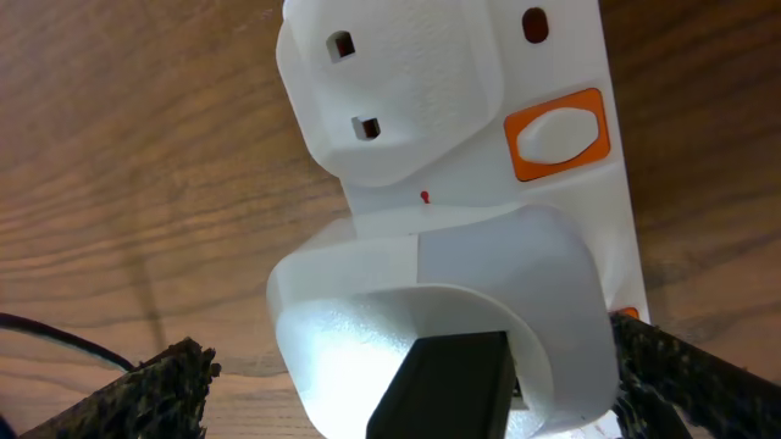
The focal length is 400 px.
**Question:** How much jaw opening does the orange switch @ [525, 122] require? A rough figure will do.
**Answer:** 21 mm

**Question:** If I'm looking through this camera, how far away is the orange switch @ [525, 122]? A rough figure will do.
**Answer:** 83 mm

